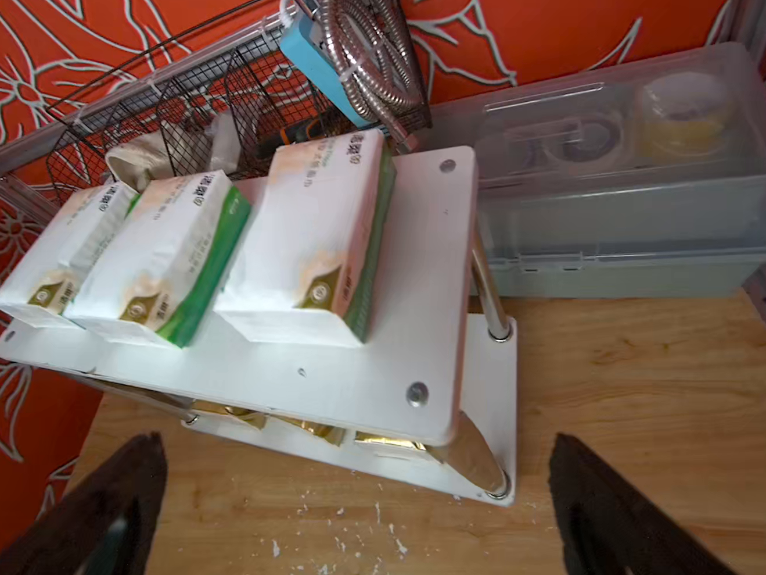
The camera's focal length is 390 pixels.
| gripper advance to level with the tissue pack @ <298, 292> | 0.116 m. |
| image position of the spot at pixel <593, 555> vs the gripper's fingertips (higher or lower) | Lower. |
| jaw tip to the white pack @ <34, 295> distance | 0.371 m. |
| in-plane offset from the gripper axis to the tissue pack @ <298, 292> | 0.037 m to the left; 0.033 m down. |
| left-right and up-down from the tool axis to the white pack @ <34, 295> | 0.285 m to the left; 0.104 m down. |
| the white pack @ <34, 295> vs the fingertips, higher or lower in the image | Higher. |
